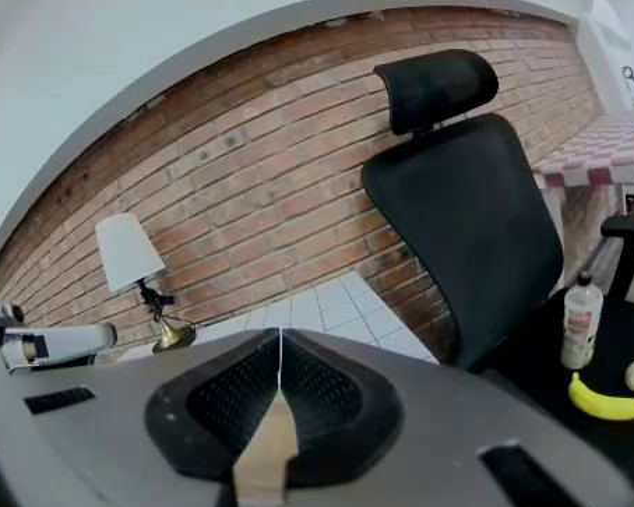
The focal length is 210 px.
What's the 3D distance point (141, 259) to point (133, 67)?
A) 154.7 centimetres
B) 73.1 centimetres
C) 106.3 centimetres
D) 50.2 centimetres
D
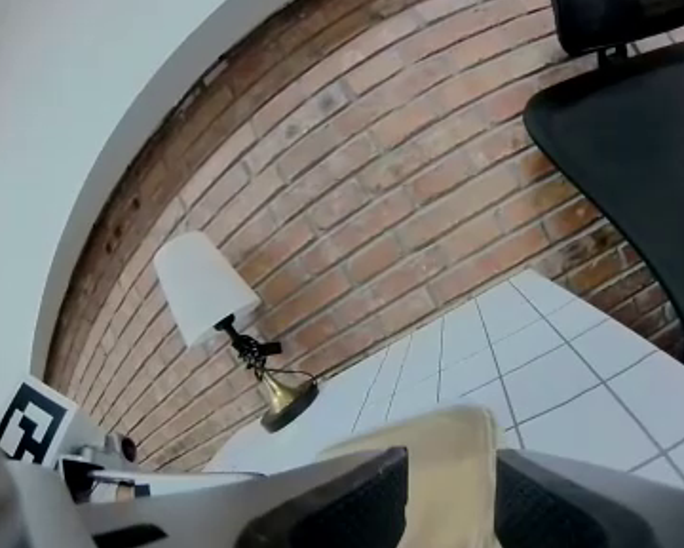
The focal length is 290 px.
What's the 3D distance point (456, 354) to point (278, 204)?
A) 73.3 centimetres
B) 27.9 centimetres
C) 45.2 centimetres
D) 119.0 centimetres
C
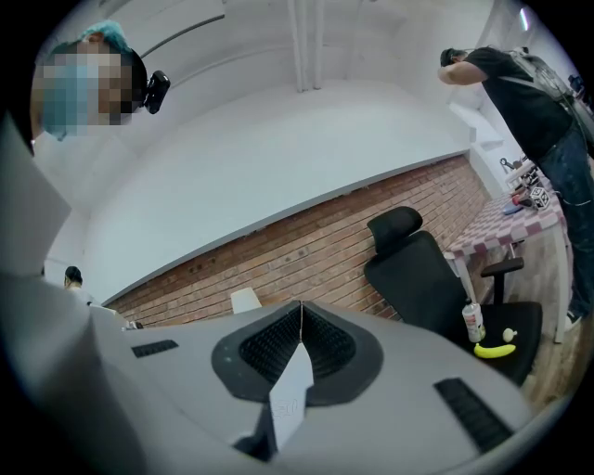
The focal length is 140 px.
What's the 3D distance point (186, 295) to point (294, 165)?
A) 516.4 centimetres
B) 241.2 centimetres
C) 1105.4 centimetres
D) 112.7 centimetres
D
